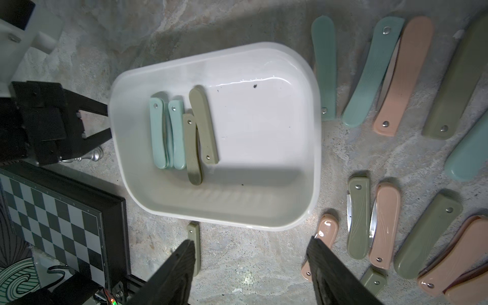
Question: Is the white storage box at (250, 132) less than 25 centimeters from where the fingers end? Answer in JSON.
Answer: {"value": true}

